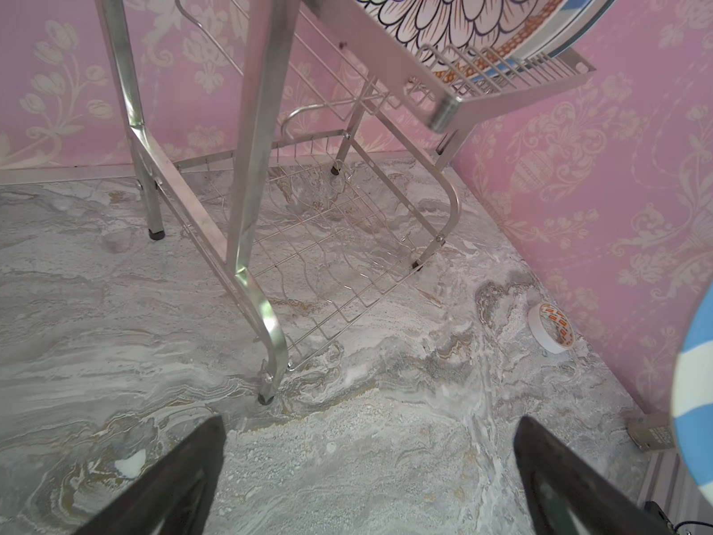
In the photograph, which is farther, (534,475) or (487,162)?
(487,162)

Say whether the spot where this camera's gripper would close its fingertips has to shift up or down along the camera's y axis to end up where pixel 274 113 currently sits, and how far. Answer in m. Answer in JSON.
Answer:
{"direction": "up", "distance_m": 0.112}

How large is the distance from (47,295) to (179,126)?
0.809ft

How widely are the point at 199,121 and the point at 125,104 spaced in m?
0.206

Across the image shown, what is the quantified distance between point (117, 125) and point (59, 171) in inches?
3.26

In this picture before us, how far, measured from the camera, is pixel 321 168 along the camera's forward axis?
56.3cm

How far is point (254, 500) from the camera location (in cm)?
28.6

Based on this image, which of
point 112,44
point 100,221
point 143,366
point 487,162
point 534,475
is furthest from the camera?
point 487,162

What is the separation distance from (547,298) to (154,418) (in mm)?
690

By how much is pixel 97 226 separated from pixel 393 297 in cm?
38.4

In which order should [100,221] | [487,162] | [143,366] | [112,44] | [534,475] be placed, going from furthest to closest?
[487,162]
[100,221]
[143,366]
[112,44]
[534,475]

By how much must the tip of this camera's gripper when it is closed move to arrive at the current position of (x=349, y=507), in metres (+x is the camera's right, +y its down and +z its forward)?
(-0.010, 0.178, 0.214)

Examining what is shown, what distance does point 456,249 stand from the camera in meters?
0.595

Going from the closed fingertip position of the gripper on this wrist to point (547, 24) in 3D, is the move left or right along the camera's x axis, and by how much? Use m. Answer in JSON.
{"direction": "right", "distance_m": 0.117}

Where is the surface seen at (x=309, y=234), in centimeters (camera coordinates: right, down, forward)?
(-7.2, -4.9, 47.1)

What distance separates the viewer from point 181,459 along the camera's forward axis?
76 mm

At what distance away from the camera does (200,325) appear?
346mm

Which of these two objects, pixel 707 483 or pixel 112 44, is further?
pixel 112 44

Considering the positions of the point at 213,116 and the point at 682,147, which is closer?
the point at 213,116

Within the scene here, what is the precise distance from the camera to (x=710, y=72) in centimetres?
43.7

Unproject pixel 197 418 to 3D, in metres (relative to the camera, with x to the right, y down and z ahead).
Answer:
(-0.153, 0.137, 0.301)

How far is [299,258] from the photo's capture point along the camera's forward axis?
17.38 inches

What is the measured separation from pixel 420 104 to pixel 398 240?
1.455 feet

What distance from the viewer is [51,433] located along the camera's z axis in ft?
0.856

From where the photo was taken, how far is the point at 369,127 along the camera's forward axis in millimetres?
599

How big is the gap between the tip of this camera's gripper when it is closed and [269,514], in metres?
0.263

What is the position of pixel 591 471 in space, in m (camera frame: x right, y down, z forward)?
(0.056, 0.045, 0.070)
